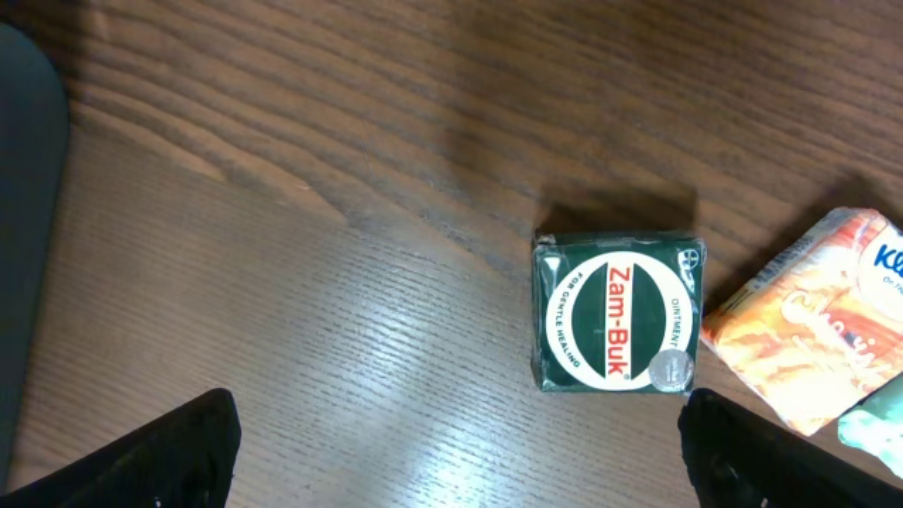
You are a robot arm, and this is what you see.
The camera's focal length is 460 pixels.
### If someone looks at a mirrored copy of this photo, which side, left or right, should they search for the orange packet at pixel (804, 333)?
Left

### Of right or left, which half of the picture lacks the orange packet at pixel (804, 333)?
Left

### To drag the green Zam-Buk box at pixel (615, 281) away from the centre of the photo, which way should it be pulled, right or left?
Right

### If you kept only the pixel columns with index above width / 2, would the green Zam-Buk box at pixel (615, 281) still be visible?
Yes

